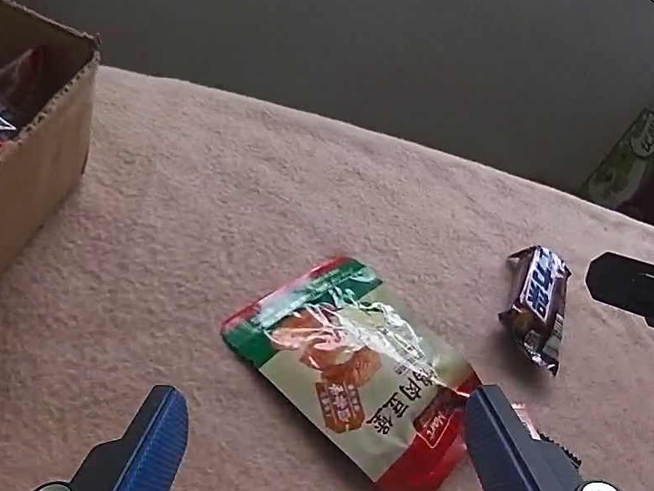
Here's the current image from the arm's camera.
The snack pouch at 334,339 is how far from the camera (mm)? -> 191 millimeters from the camera.
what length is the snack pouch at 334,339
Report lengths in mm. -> Approximately 98 millimeters.
